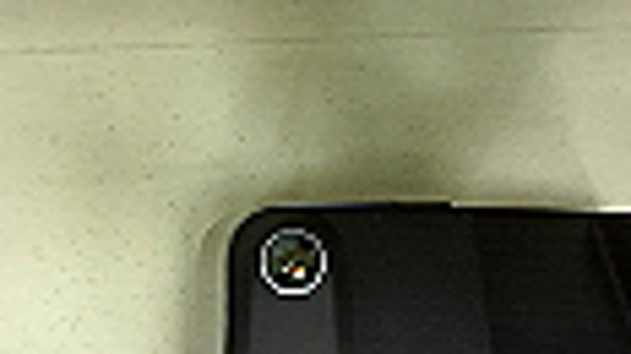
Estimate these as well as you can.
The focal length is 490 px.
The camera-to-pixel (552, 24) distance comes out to 94.2cm.
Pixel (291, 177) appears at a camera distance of 77.9cm.
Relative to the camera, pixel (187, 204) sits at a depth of 74.5cm.
